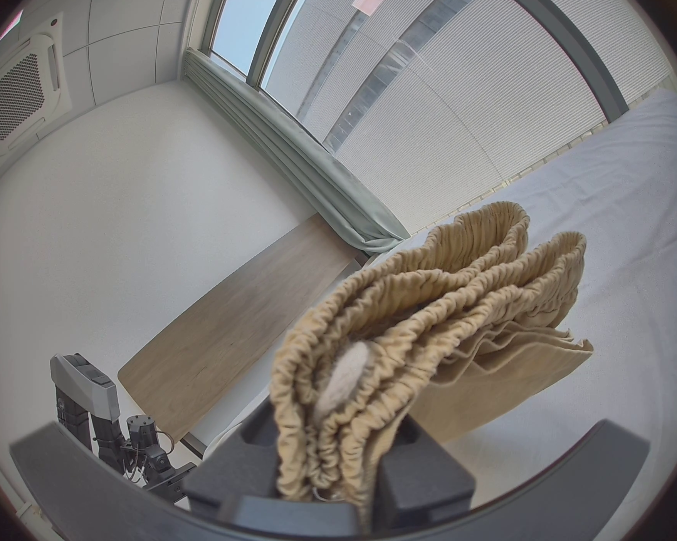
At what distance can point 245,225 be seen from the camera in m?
1.078

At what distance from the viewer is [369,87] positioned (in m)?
0.819

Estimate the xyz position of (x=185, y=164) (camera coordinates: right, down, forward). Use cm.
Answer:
(-98.1, -68.8, 98.2)

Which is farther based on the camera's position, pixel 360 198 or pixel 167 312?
pixel 360 198

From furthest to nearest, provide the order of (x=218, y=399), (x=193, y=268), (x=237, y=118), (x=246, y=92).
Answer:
(x=237, y=118) → (x=246, y=92) → (x=193, y=268) → (x=218, y=399)

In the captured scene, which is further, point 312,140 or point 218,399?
point 312,140

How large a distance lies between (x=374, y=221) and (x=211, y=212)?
959mm

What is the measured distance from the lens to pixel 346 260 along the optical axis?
127.1 cm

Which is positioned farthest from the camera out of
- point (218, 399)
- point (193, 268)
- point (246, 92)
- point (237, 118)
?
point (237, 118)

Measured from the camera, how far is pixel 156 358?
61.3 cm

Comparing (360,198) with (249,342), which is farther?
(360,198)

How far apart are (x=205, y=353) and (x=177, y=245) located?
1.871 ft

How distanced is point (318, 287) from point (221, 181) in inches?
35.81

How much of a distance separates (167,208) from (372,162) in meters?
1.211

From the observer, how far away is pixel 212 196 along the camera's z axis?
1024mm

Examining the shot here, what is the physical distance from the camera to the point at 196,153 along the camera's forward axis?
3.406 feet

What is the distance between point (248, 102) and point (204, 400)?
67.49 inches

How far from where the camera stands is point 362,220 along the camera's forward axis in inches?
46.44

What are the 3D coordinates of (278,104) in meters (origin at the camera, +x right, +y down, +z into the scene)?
(-0.410, -1.157, 1.098)

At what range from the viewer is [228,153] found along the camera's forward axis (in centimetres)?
116.1

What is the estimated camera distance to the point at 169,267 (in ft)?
2.610

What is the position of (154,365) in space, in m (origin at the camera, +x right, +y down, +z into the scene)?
(-0.775, 0.412, 0.596)

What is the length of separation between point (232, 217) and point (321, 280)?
64.1cm
